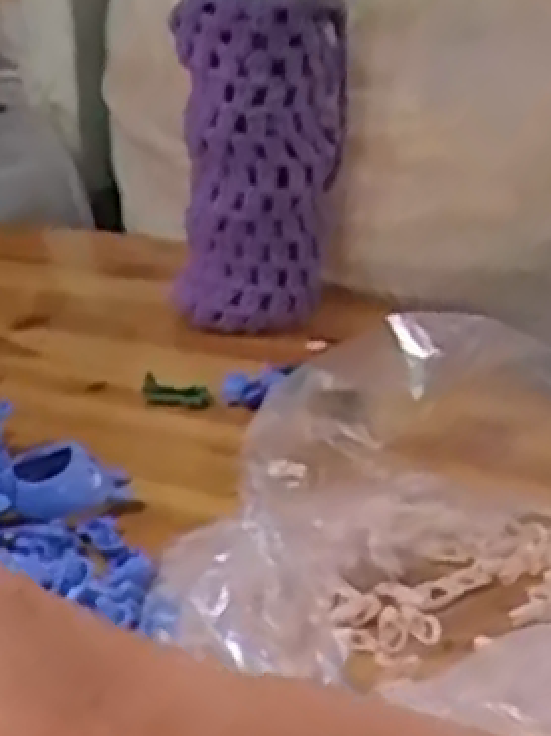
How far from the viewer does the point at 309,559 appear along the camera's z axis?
0.52 meters

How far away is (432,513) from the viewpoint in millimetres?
550

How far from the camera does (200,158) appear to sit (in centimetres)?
76.3

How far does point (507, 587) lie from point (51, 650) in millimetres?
293

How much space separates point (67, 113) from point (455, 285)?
2.110 feet

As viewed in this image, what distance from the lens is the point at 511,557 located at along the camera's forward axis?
53.3cm

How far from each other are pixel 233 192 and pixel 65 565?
0.34 metres

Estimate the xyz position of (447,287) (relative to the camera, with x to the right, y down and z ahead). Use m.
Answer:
(0.124, -0.057, 0.896)

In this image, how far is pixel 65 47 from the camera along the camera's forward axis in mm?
1353

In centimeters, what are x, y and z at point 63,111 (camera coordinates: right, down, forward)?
(-24.3, -29.0, 136.6)

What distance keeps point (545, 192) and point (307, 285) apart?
8.20 inches

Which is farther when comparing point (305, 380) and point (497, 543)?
point (497, 543)

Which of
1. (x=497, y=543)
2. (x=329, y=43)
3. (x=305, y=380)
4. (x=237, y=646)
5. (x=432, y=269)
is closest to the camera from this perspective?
(x=237, y=646)

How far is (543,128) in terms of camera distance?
0.92m

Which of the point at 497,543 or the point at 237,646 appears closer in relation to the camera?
the point at 237,646

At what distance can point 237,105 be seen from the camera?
732mm

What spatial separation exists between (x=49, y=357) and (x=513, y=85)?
1.482ft

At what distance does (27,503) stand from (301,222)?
0.958ft

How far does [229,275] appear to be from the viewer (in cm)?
77.7

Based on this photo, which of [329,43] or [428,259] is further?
[428,259]

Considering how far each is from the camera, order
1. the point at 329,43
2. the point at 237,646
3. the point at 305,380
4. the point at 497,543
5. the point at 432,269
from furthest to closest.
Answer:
the point at 432,269, the point at 329,43, the point at 497,543, the point at 305,380, the point at 237,646

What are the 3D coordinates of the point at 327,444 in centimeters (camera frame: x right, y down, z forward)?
(2.2, 3.3, 50.2)

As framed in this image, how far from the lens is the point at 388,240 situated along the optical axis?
2.890 ft
